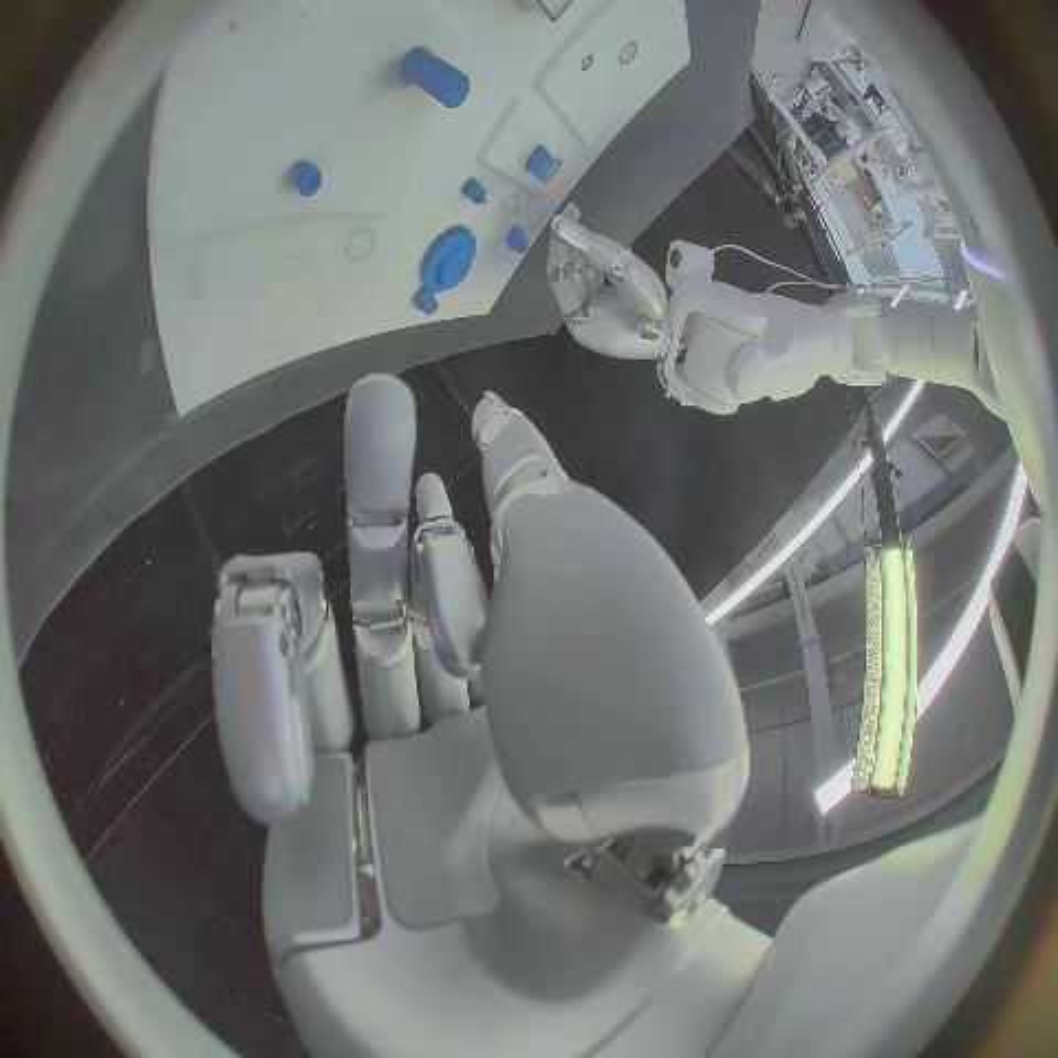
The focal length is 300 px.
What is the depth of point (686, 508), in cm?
104.0
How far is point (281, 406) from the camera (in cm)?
22.4
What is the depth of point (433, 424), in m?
0.888
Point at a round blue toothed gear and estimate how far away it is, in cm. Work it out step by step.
Location: (450, 258)
Opposite edges: (432, 292), (465, 227)
Apparent size = √((465 − 432)² + (292 − 227)²) = 73 px
Real size ≈ 6.0 cm
Depth = focal length × real size / apparent size = 300 × 6.0 / 73 = 24.7 cm
